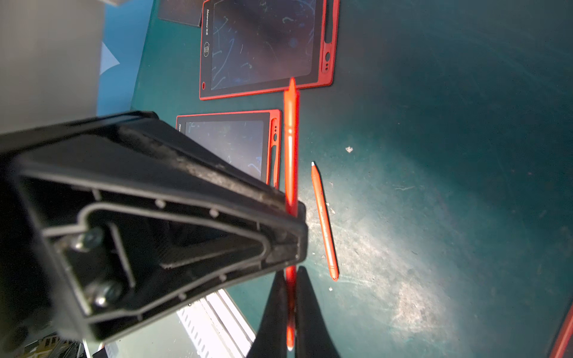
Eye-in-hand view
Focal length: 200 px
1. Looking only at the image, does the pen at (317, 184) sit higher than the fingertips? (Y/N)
Y.
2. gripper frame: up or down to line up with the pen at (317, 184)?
It's down.
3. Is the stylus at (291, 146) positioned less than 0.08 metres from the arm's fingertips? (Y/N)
Y
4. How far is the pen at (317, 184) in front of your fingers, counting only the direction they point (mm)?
About 126 millimetres, forward only.
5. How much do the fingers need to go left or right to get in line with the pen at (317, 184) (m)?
About 0.032 metres right.
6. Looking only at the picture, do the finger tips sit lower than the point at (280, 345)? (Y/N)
N.
